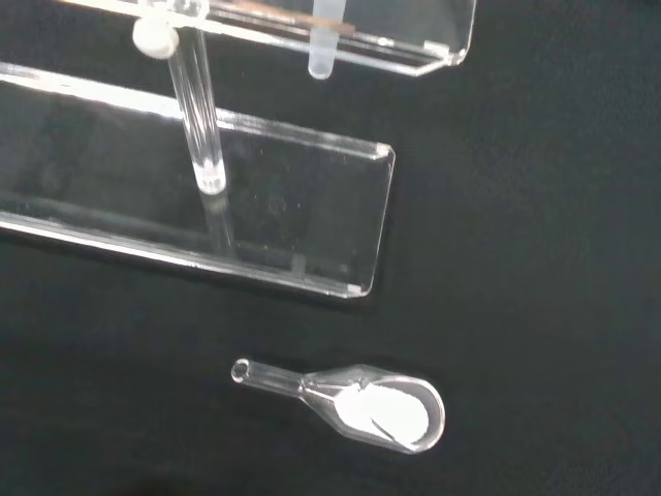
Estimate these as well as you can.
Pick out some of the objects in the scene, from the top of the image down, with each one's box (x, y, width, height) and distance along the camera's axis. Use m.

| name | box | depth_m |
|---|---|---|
| glass weighing funnel | [60, 0, 416, 79] | 0.178 |
| translucent plastic tube | [308, 0, 38, 80] | 0.182 |
| glass weighing funnel | [231, 359, 214, 95] | 0.313 |
| white powder | [335, 384, 94, 60] | 0.313 |

